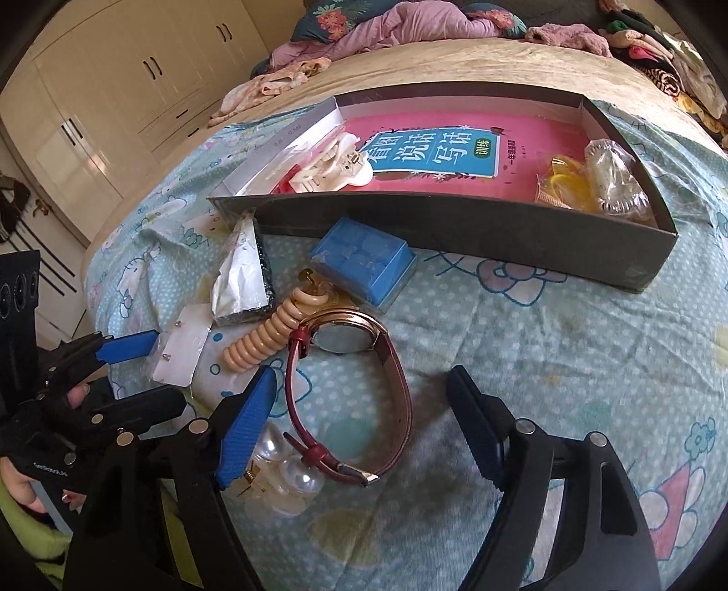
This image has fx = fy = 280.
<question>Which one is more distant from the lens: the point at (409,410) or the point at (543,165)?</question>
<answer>point at (543,165)</answer>
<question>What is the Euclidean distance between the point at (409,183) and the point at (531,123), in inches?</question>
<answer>6.3</answer>
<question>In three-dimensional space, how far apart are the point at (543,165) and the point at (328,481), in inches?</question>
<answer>9.1</answer>
